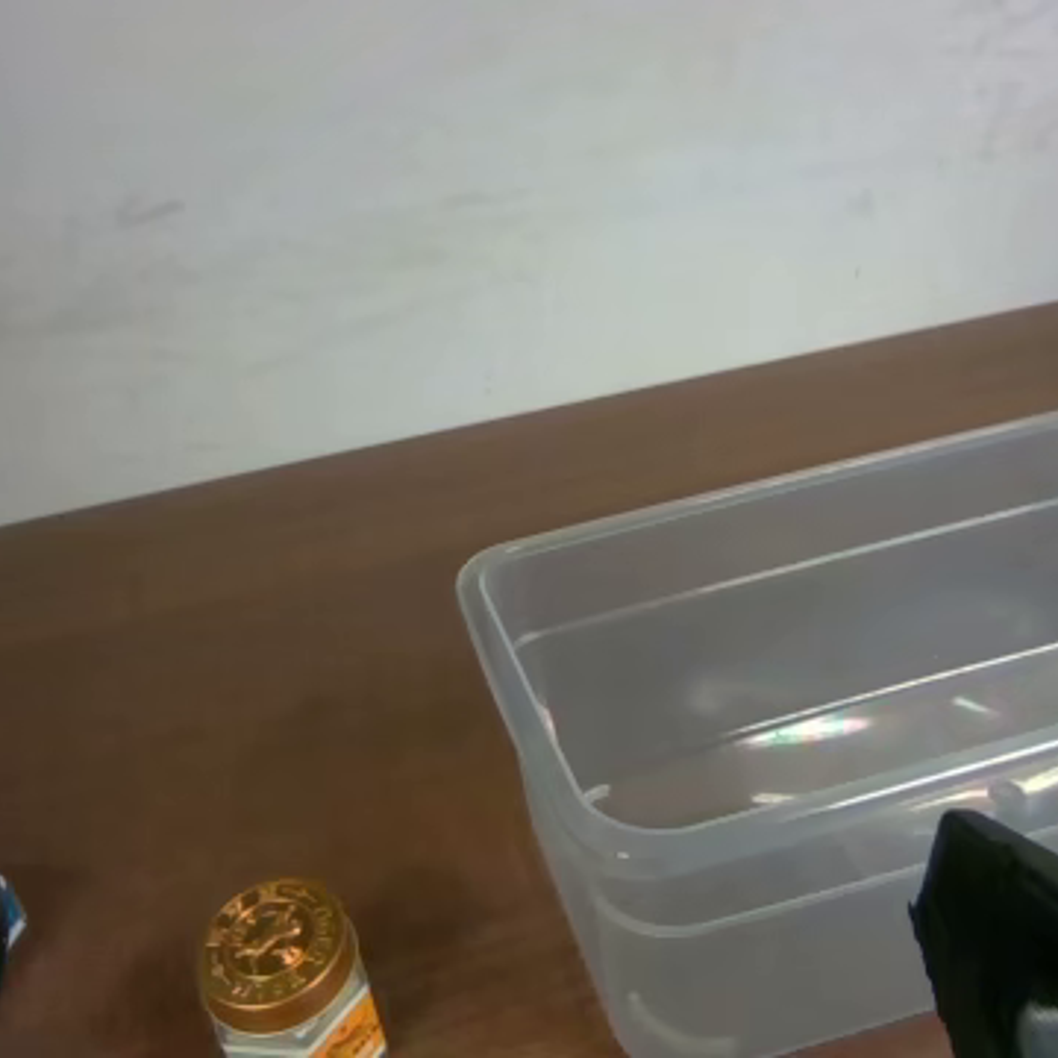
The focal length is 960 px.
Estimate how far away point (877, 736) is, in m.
0.34
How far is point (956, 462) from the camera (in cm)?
31.8
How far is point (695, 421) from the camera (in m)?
0.60
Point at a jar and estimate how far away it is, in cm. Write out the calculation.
Location: (280, 965)
Endpoints: (204, 1003), (359, 958)
Apparent span = √((359 − 204)² + (1003 − 958)²) = 161 px
Physical span ≈ 3.9 cm
Distance from the camera = focal length × physical span / apparent span = 960 × 3.9 / 161 = 23.3 cm
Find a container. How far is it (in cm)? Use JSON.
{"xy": [980, 621], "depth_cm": 35.1}
